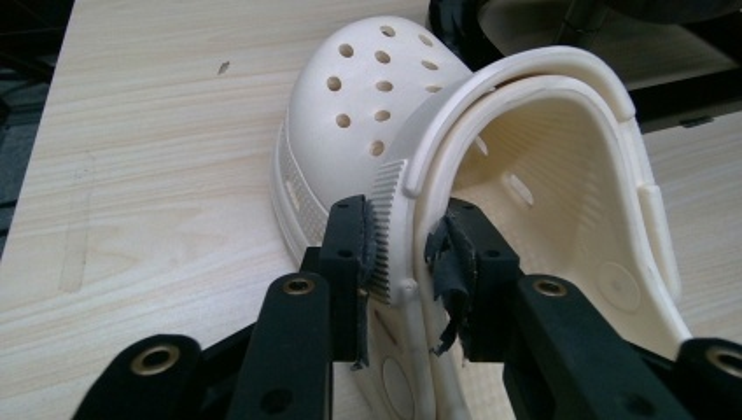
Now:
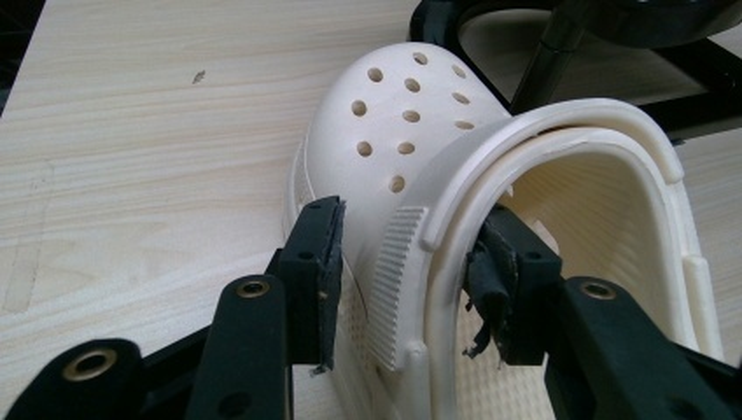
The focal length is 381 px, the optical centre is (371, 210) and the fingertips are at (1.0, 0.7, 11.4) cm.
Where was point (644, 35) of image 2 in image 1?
[673, 11]
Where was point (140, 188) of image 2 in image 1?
[175, 176]
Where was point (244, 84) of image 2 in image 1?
[267, 74]
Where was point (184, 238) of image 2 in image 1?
[218, 223]
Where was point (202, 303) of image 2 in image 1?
[238, 283]
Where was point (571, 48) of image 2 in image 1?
[595, 26]
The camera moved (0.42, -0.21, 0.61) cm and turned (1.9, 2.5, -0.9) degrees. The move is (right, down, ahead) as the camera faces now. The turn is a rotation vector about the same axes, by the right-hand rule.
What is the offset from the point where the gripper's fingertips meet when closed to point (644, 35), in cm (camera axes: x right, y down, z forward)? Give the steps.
Match in image 1: (673, 11)
Lens distortion: small
Without the rotation = (673, 11) rotated by (-1.9, -2.5, 0.9) degrees = (645, 37)
Parallax in y = 37 - 35 = 2 px, too small to triangulate
Depth by eye ~ 15.0 cm
Right of the camera ~ 10.9 cm
Down from the camera ~ -7.0 cm
Offset = (right, down, depth) - fingertips = (10.9, -7.0, 15.0) - (1.0, 0.7, 11.4) = (9.9, -7.7, 3.6) cm
Would closing now pinch that exact spot? no
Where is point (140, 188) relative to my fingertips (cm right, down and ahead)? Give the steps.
Match in image 1: (175, 176)
Lens distortion: small
Without the rotation = (175, 176) rotated by (-1.9, -2.5, 0.9) degrees = (154, 185)
Parallax in x = 154 - 140 = 14 px
Pixels from centre = 154 - 371 = -217 px
Depth = (focal length * move right - pixels from centre * move ahead) / parallax = (381 * 0.42 - (-217) * 0.61) / 14 = (160.02 - (-132.37)) / 14 = 292.39 / 14 = 20.9 cm
Right of the camera = (x - centre x) * depth / focal length = (140 - 371) * 20.9 / 381 = -12.7 cm
Down from the camera = (y - centre y) * depth / focal length = (188 - 210) * 20.9 / 381 = -1.2 cm
Offset = (right, down, depth) - fingertips = (-12.7, -1.2, 20.9) - (1.0, 0.7, 11.4) = (-13.7, -1.9, 9.5) cm
Would closing now pinch that exact spot? no
